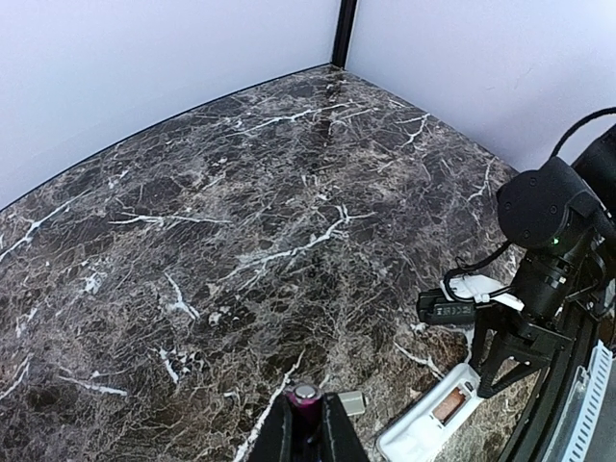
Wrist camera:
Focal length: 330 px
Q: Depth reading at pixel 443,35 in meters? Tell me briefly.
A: About 0.607 m from the camera.
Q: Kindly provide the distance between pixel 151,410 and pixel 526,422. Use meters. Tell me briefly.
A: Roughly 0.403 m in a straight line.
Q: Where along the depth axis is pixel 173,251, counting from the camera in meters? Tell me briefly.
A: Close to 0.378 m.
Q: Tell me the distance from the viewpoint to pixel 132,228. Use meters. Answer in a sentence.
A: Pixel 132,228 sits about 0.392 m away.
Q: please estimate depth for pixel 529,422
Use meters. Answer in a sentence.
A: Pixel 529,422 sits about 0.271 m away.
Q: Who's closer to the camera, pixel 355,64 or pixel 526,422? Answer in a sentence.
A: Pixel 526,422 is closer to the camera.
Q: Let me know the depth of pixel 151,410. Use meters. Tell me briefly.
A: Roughly 0.261 m from the viewpoint.
